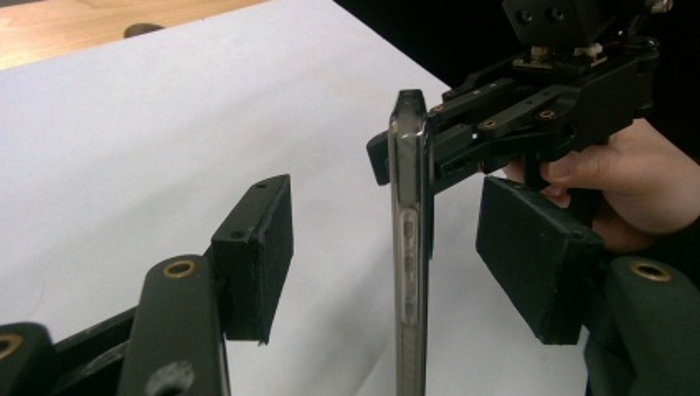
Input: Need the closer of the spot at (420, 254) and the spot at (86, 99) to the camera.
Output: The spot at (420, 254)
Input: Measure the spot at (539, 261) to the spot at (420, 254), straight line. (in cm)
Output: 3.2 centimetres
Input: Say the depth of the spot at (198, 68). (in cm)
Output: 33.8 centimetres
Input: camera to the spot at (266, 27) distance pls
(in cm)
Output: 41.3 centimetres
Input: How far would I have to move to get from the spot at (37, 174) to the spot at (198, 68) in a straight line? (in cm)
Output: 16.3 centimetres
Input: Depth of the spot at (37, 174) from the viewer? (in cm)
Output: 23.4 centimetres
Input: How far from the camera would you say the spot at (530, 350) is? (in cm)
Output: 28.3 centimetres
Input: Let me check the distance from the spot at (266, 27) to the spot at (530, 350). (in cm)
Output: 42.0 centimetres
